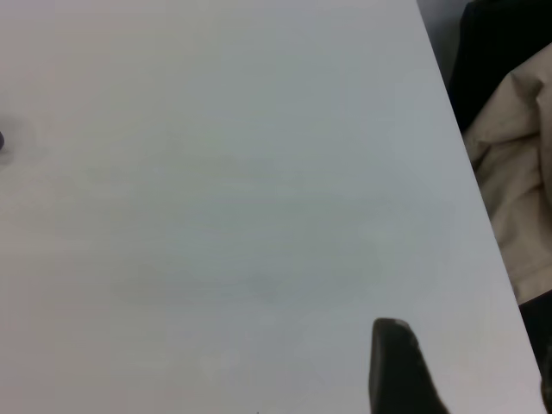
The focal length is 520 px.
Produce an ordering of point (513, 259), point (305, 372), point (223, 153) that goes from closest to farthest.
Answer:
point (305, 372) < point (223, 153) < point (513, 259)

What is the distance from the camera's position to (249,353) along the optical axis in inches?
17.66

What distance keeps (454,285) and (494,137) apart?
1.127 ft

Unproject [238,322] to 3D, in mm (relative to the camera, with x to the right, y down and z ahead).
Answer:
(-29, 98, 464)

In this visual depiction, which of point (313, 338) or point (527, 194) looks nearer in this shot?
point (313, 338)

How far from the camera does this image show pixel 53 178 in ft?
1.71

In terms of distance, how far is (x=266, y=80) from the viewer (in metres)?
0.59

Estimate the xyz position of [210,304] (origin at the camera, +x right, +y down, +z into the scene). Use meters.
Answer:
(-0.055, 0.084, 0.473)

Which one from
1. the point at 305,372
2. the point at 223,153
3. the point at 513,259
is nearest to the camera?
the point at 305,372

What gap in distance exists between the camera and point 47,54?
0.59m

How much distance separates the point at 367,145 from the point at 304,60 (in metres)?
0.14

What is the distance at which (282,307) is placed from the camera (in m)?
0.47

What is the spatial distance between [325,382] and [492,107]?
1.601ft

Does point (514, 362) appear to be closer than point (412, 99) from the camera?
Yes

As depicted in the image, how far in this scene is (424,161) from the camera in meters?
0.55

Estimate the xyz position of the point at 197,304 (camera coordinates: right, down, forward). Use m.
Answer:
(-0.066, 0.084, 0.472)

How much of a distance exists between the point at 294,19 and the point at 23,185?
1.205 ft

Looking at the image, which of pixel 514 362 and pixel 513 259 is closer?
pixel 514 362

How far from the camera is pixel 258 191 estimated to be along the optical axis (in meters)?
0.53

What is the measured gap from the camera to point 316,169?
540mm

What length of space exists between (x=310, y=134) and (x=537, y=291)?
1.264 feet

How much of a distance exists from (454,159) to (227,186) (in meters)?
0.24

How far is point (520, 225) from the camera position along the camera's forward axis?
28.30 inches
